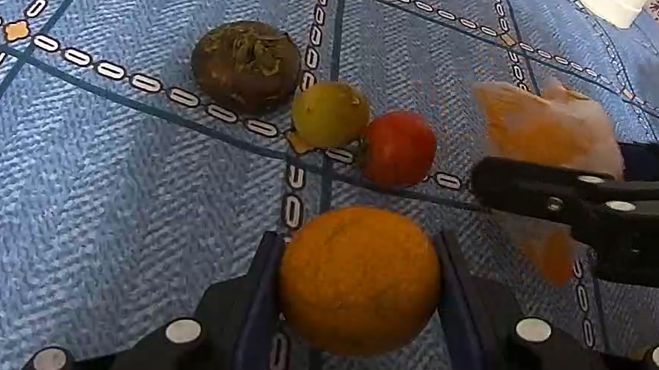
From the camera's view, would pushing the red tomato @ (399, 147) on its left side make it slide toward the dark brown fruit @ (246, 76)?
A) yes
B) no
B
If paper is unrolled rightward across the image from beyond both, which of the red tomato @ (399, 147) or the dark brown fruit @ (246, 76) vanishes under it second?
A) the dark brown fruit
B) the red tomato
B
